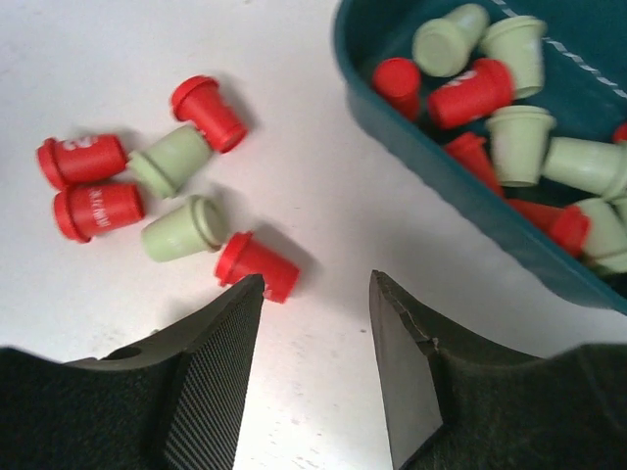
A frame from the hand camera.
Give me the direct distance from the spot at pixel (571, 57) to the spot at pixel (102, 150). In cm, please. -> roughly 32 centimetres
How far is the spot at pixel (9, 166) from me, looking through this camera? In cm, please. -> Its depth is about 26 centimetres.
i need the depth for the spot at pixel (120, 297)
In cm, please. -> Estimated at 24 centimetres.
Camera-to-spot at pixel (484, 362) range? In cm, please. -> 6 centimetres or so.
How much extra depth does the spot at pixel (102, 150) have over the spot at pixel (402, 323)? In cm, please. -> The spot at pixel (102, 150) sits 14 centimetres further back.
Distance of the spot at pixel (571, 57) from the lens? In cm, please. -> Estimated at 26 centimetres.
